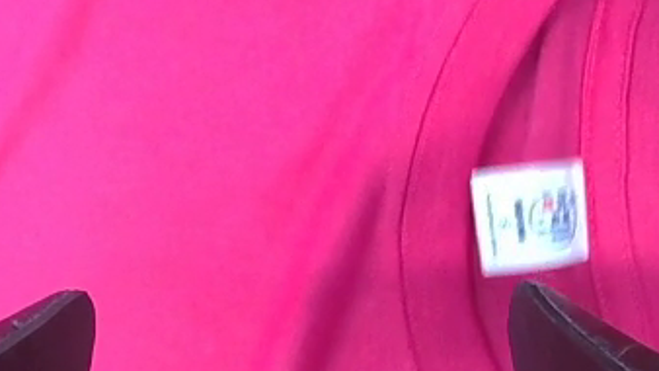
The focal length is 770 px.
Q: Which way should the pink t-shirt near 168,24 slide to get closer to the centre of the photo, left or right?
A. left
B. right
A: B
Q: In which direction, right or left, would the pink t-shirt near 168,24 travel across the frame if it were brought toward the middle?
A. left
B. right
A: B
